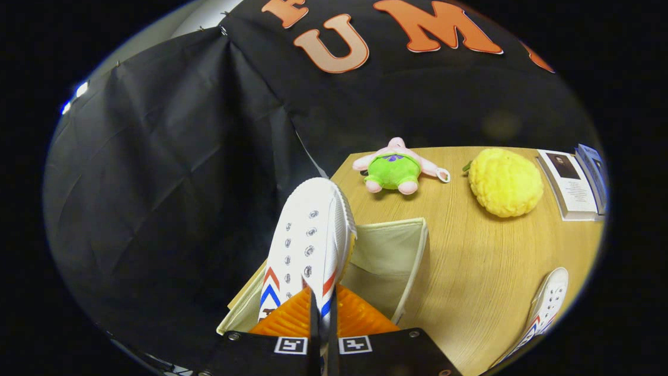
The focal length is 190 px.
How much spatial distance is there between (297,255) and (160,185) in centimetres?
74.8

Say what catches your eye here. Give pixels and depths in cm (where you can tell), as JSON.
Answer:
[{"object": "wooden table", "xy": [473, 282], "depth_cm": 21.7}, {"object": "yellow fuzzy ball", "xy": [504, 182]}, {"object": "open storage box", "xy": [396, 257], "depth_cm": 24.1}, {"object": "white shoe", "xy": [310, 239], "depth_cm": 14.2}]

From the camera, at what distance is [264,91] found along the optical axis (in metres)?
0.835

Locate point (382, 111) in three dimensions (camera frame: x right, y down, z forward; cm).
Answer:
(19.5, -35.6, 71.7)

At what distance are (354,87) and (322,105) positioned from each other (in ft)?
0.631

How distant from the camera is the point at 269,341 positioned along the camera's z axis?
5.2cm

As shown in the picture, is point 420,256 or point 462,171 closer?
point 420,256

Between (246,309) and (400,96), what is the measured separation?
0.805m

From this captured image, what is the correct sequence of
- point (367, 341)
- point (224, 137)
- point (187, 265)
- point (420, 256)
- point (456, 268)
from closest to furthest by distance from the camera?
point (367, 341), point (420, 256), point (456, 268), point (187, 265), point (224, 137)

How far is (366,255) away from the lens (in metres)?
0.269

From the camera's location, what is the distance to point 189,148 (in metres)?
0.627

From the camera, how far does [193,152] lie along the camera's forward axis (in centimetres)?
63.9

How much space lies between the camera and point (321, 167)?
113.5 centimetres

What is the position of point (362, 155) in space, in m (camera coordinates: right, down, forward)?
(0.117, -0.157, 0.787)

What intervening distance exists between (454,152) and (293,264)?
23.70 inches

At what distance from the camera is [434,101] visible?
56.2cm

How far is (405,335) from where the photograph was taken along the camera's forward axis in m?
0.056

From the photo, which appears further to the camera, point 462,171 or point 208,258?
point 208,258
